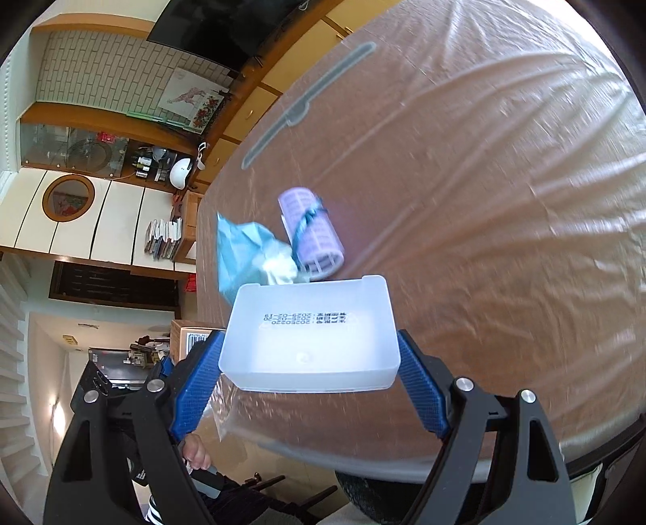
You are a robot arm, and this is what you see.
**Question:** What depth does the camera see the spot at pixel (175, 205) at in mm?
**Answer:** 1864 mm

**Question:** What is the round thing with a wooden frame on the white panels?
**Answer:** It looks like a round mirror in a wooden frame.

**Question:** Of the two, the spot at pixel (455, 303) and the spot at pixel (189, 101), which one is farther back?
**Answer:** the spot at pixel (189, 101)

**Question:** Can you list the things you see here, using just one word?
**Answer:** Clutter

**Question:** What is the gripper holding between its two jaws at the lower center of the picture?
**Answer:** A white plastic container

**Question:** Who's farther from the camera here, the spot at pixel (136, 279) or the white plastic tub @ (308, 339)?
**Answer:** the spot at pixel (136, 279)

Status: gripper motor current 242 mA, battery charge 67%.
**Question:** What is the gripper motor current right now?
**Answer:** 242 mA

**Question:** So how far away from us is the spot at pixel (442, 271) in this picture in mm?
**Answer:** 123 mm

